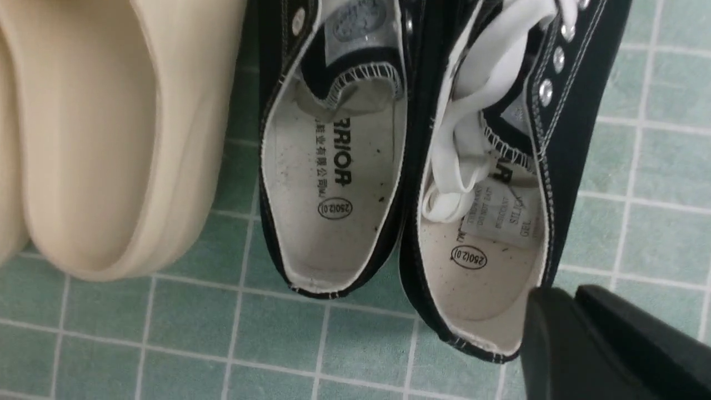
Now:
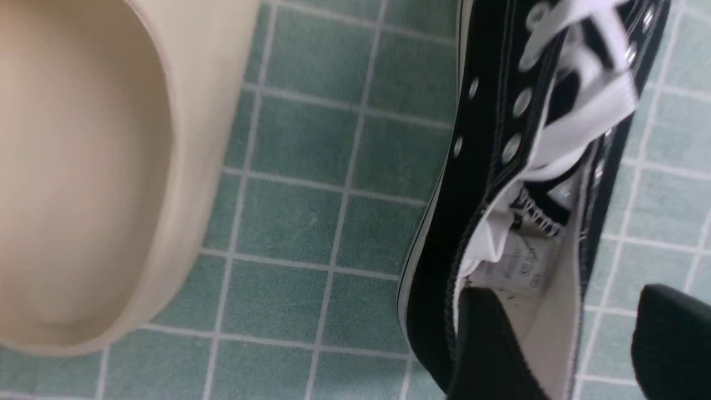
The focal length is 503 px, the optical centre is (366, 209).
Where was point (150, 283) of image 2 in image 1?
[176, 223]
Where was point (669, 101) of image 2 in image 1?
[664, 60]
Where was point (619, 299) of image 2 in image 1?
[635, 264]
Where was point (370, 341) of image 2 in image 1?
[377, 300]
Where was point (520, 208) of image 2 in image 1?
[487, 145]
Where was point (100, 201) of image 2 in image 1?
[148, 167]
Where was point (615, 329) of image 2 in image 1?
[633, 294]
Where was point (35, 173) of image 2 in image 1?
[100, 144]
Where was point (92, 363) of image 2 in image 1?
[140, 310]
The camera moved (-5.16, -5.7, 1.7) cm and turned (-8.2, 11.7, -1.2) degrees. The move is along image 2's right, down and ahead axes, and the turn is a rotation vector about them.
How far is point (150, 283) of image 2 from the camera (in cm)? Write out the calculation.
Same point in image 1: (176, 223)
Lens distortion: small
With the camera's turn undone = (176, 223) rotated by (8.2, -11.7, 1.2) degrees = (45, 142)
Shift in y = 142 − 283 = -141 px
Pixels from centre = 142 − 209 = -67 px
Depth = (focal length × move down − pixels from centre × move ahead) / shift = (503 × (-5.7) − (-67) × 1.7) / (-141) = (-2867.1 − (-113.9)) / (-141) = -2753.2 / (-141) = 19.5 cm
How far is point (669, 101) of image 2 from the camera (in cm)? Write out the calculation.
Same point in image 1: (664, 60)
Lens distortion: small
With the camera's turn undone = (664, 60) rotated by (8.2, -11.7, 1.2) degrees = (553, 1)
Shift in x = 553 − 669 = -116 px
Pixels from centre = 553 − 366 = 187 px
Depth = (focal length × move right − pixels from centre × move ahead) / shift = (503 × (-5.16) − 187 × 1.7) / (-116) = (-2595.48 − 317.9) / (-116) = -2913.38 / (-116) = 25.1 cm
